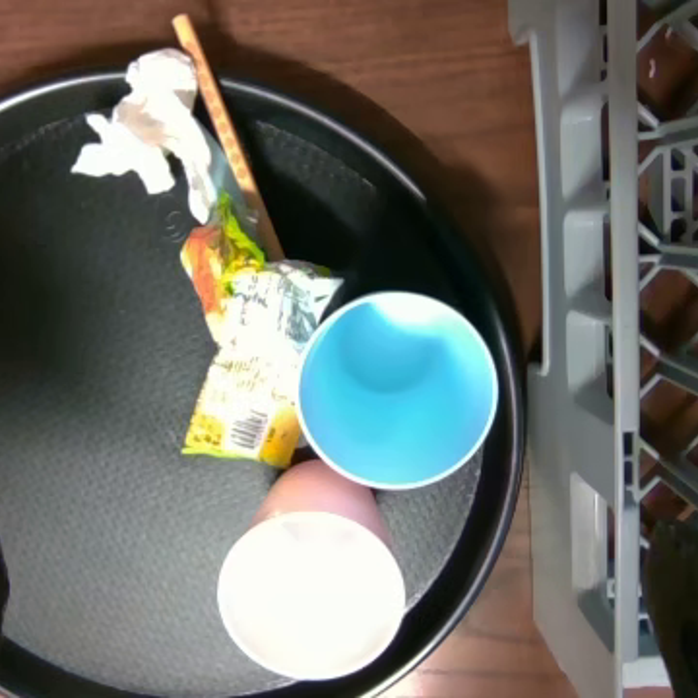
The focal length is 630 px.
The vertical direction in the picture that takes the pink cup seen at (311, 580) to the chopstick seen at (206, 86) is up.
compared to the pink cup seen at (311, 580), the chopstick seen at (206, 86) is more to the left in this shot.
